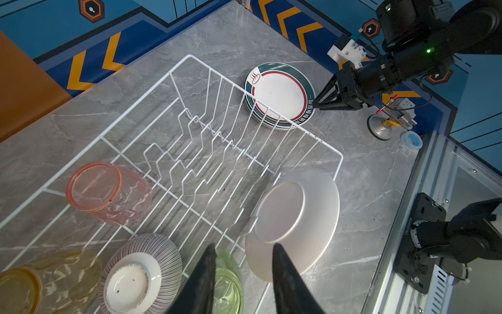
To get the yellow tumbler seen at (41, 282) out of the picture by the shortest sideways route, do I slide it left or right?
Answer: left
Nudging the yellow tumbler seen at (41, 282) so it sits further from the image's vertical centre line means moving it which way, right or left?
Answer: left
